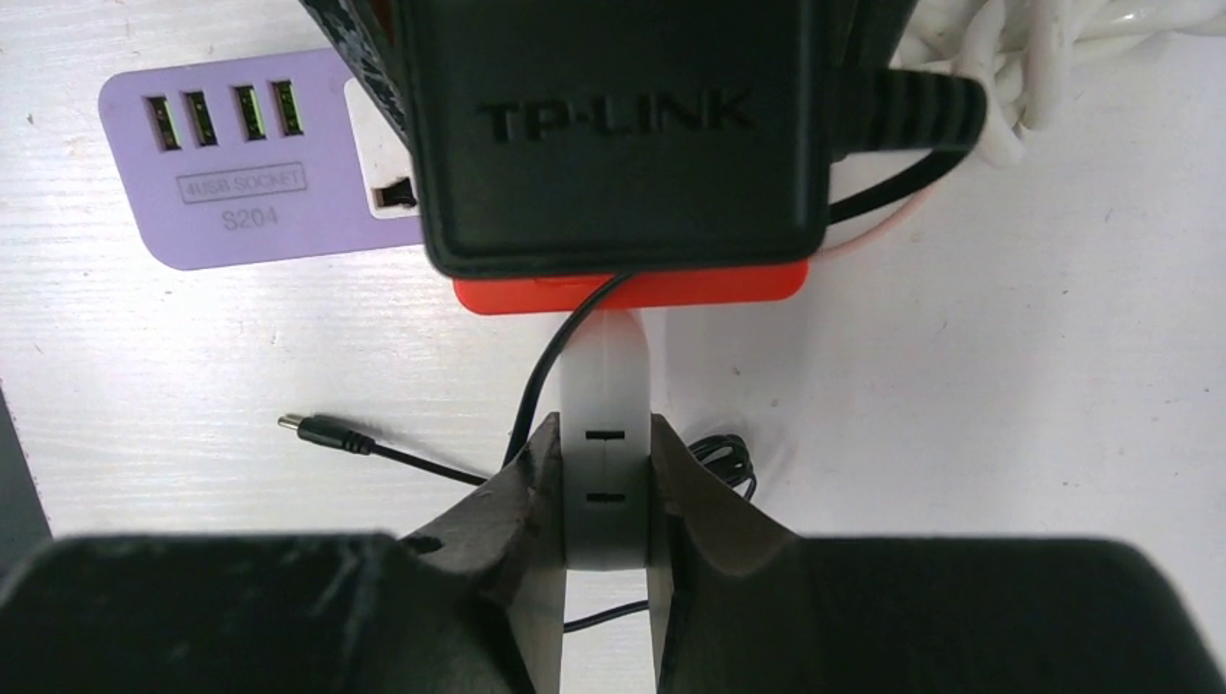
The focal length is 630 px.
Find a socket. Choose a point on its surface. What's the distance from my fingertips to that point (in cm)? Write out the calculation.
Where the fingertips would meet: pixel (608, 427), depth ≈ 14.9 cm
Socket: pixel (266, 172), depth ≈ 15.5 cm
Ahead = object depth − fingertip depth = 15.5 − 14.9 = 0.6 cm
Right of the fingertips ≈ -8.5 cm
Down from the fingertips ≈ -6.3 cm
Straight-line distance = √(ahead² + right² + down²) = √(0.6² + (-8.5)² + (-6.3)²) = 10.6 cm
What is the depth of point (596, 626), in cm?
23.1
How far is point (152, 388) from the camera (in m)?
0.215
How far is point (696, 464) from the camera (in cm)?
10.8
